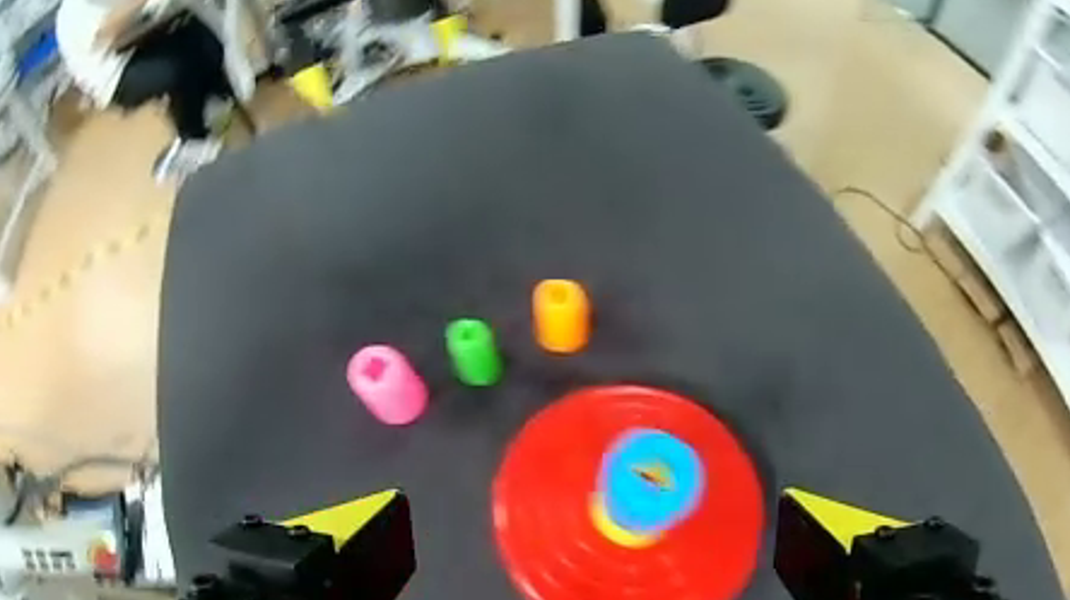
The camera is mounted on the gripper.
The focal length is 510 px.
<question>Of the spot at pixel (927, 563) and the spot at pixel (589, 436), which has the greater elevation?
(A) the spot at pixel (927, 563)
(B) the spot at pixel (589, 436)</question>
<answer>A</answer>
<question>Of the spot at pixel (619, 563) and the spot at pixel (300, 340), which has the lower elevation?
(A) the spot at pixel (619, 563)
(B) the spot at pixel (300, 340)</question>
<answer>B</answer>
